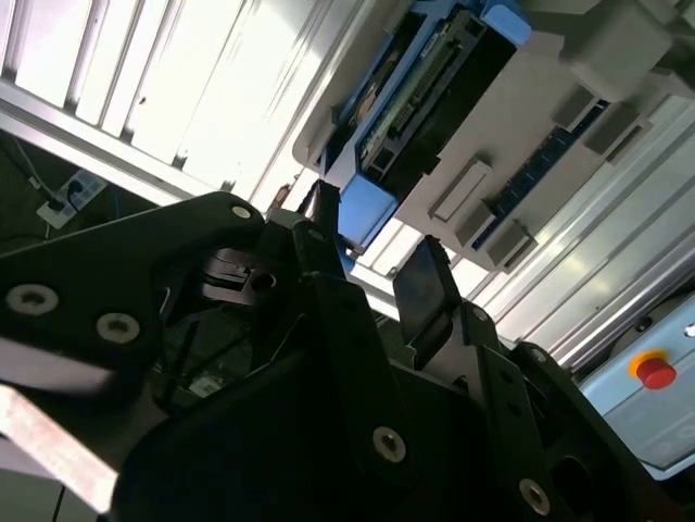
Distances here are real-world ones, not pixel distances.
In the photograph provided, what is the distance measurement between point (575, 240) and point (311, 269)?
13.48 inches

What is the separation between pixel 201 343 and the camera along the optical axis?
4.811 ft

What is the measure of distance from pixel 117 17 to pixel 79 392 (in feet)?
0.97

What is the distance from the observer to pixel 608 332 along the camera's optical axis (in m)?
0.43

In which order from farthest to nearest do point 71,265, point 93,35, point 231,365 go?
point 231,365 > point 93,35 > point 71,265

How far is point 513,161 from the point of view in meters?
0.33

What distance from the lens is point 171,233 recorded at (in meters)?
0.09

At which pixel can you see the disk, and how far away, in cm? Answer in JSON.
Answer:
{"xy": [434, 88], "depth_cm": 15.7}

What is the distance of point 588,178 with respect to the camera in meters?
0.34

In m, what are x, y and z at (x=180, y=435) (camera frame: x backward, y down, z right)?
(-0.062, 0.026, -0.024)

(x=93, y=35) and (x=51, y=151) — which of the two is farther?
(x=51, y=151)

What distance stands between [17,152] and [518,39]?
1374 mm

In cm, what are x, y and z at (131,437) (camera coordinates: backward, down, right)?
(-6.3, 2.6, -3.2)

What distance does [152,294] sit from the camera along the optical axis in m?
0.07

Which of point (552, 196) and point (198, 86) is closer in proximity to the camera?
point (198, 86)

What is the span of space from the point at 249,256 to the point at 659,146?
362 mm

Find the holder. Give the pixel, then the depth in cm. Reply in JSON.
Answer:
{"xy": [564, 97], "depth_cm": 30.2}

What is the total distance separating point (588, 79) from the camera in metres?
0.17

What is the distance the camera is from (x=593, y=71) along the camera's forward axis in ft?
0.54
